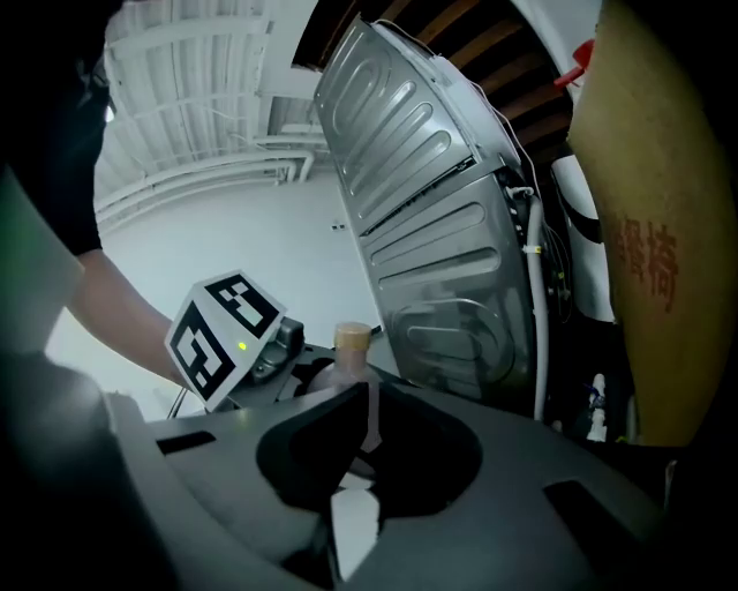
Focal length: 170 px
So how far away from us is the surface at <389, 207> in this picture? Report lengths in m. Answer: Close to 0.47 meters.
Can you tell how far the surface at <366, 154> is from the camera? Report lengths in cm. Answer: 46 centimeters from the camera.
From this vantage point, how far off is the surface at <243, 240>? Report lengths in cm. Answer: The camera is 162 centimeters from the surface at <243, 240>.
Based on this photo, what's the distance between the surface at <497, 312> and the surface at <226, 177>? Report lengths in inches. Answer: Close to 102 inches.
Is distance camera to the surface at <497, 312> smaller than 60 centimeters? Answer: Yes
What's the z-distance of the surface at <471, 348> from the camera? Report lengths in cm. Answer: Roughly 39 centimeters from the viewpoint.
